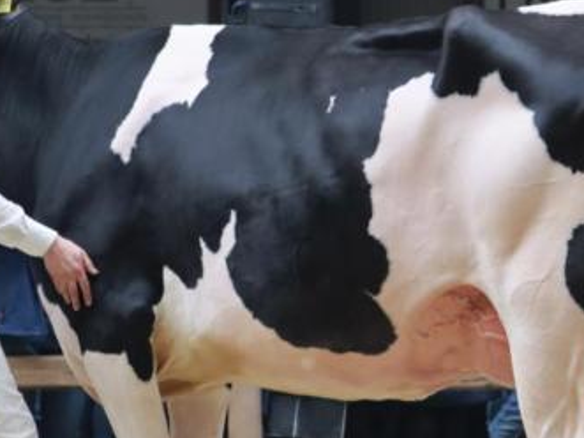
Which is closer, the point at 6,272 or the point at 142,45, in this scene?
the point at 142,45

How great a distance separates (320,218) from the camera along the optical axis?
698 cm

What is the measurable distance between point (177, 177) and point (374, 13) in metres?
12.5

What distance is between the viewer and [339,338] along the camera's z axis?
7049 millimetres

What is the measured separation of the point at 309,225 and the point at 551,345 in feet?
2.80

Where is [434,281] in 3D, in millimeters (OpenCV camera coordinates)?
(418, 183, 6845)

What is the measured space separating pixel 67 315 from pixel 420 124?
1.36 meters

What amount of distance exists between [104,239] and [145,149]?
12.3 inches

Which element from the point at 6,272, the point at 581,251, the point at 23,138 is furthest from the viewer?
the point at 6,272

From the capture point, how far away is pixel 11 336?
10398mm

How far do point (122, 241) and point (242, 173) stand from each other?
18.2 inches

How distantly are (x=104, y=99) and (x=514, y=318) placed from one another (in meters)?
1.72

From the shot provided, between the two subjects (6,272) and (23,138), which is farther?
(6,272)

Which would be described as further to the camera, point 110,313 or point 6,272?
point 6,272

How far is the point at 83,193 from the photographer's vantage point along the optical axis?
7.47m

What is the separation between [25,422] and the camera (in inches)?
285

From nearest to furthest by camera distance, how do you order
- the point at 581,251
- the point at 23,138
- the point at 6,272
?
the point at 581,251 < the point at 23,138 < the point at 6,272

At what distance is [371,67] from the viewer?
7.12 m

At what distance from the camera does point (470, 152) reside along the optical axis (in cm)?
676

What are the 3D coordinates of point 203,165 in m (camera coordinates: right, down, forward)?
(-0.27, -0.17, 7.27)

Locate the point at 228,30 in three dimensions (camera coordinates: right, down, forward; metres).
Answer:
(-0.21, -0.61, 7.63)

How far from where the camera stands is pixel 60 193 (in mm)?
7538

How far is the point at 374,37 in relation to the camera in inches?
284
